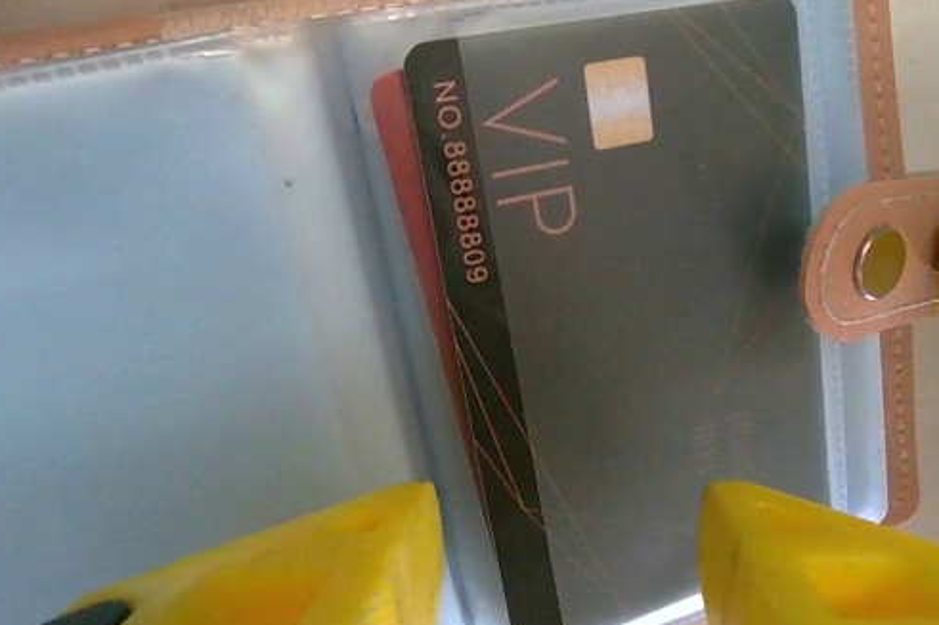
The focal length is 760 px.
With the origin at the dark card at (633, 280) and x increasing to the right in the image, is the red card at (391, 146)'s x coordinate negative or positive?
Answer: negative
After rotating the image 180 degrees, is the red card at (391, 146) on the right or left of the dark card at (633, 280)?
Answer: right
